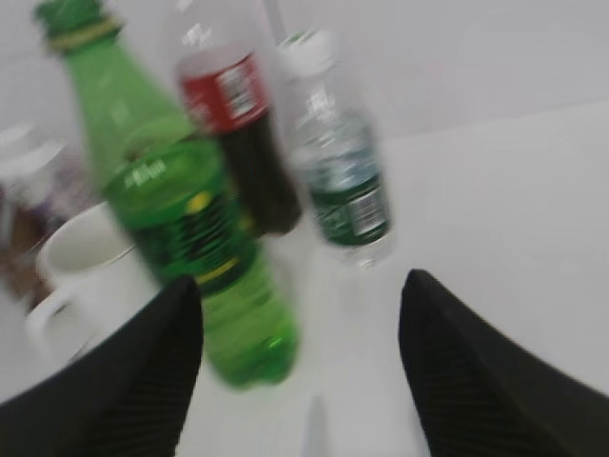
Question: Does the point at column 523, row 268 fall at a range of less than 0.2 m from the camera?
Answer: No

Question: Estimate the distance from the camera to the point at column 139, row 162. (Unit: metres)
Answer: 0.187

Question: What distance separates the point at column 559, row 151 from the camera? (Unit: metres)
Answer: 0.368

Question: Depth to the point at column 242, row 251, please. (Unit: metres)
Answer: 0.224

